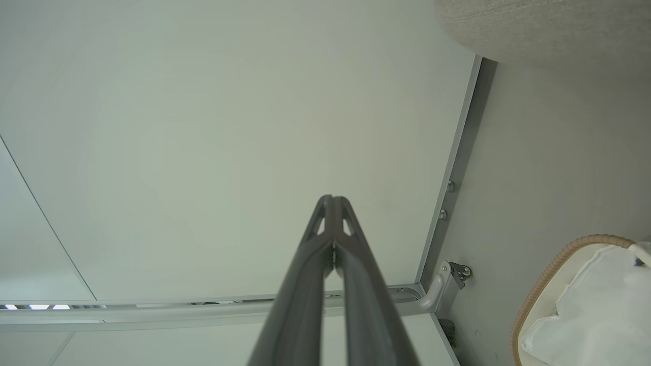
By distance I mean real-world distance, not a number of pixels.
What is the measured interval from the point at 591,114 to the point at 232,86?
703 mm

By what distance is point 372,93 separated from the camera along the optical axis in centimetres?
61.2

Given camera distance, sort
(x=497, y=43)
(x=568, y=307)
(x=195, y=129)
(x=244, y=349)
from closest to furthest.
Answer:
1. (x=497, y=43)
2. (x=568, y=307)
3. (x=195, y=129)
4. (x=244, y=349)

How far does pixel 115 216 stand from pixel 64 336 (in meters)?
0.406

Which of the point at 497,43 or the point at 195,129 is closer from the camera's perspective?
the point at 497,43

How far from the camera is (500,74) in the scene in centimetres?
60.9

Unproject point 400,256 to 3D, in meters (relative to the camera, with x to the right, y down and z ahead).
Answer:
(0.265, 0.260, 0.873)

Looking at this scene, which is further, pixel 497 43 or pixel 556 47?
pixel 497 43

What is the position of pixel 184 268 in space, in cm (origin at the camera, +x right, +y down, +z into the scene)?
(-45.1, 27.9, 79.7)

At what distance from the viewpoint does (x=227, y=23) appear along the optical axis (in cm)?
52.1

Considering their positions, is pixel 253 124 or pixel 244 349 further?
pixel 244 349

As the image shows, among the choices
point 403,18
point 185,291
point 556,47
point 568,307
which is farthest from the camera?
point 185,291

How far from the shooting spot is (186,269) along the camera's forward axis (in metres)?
0.798

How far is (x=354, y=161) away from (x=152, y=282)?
0.764 meters

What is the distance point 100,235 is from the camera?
69.9 centimetres

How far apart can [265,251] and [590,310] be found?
744mm

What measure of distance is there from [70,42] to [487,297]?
116.4 centimetres

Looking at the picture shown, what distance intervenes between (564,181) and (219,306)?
3.131 feet

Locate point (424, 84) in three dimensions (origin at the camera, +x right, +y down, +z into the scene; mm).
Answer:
(246, -240, 609)

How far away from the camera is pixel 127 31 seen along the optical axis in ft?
1.640

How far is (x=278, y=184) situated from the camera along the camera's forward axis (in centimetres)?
70.6

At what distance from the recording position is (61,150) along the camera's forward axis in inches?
22.96

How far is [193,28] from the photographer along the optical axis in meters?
0.518
